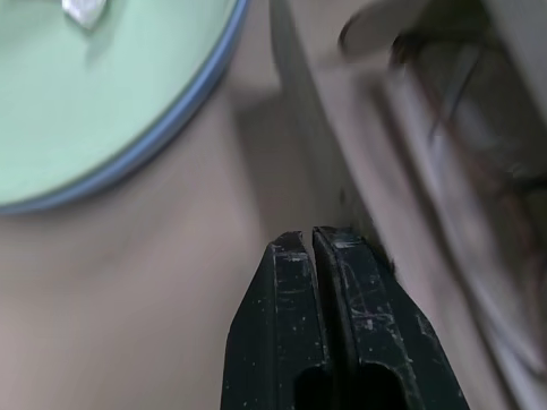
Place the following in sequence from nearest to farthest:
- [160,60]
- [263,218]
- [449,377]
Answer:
[449,377]
[263,218]
[160,60]

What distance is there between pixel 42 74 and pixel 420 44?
0.525 ft

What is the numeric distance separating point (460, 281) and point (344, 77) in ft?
0.245

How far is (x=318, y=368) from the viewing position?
6.3cm

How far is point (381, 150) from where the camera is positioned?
14.3cm

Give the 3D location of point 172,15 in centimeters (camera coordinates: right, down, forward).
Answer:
(-4.1, -7.7, 17.7)

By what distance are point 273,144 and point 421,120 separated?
48mm

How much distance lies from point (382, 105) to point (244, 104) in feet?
0.157

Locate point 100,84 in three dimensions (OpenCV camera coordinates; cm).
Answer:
(-7.2, -5.0, 18.3)

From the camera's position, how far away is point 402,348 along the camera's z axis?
6.4cm

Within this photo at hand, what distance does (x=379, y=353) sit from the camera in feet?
0.207

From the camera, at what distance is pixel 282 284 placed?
75 mm

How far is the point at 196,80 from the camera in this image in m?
0.152

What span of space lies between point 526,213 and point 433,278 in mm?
30

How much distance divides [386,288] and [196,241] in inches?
3.58

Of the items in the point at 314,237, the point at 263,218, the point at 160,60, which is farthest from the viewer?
the point at 160,60

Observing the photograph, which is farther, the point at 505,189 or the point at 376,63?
the point at 376,63

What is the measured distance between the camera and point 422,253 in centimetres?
13.2

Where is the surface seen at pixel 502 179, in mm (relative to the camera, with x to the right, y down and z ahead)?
(64, -7, 126)

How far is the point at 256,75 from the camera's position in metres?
0.161

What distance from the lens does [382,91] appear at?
5.82 inches

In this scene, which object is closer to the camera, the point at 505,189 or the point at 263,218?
the point at 505,189

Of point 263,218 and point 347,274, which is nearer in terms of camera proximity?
point 347,274
